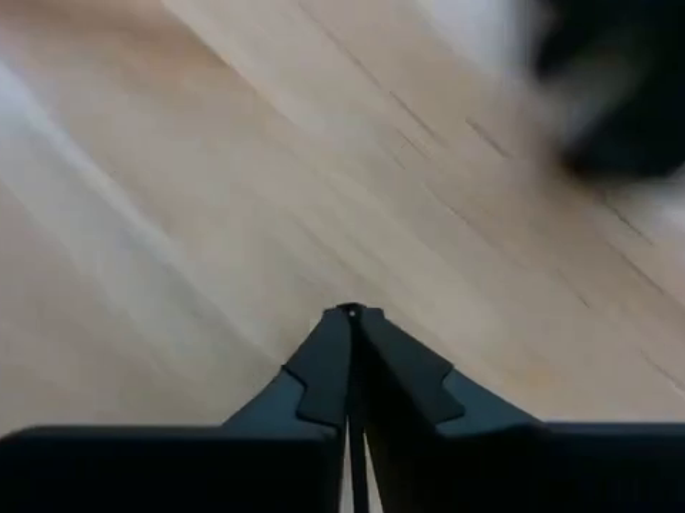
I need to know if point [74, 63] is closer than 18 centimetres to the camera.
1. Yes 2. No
1.
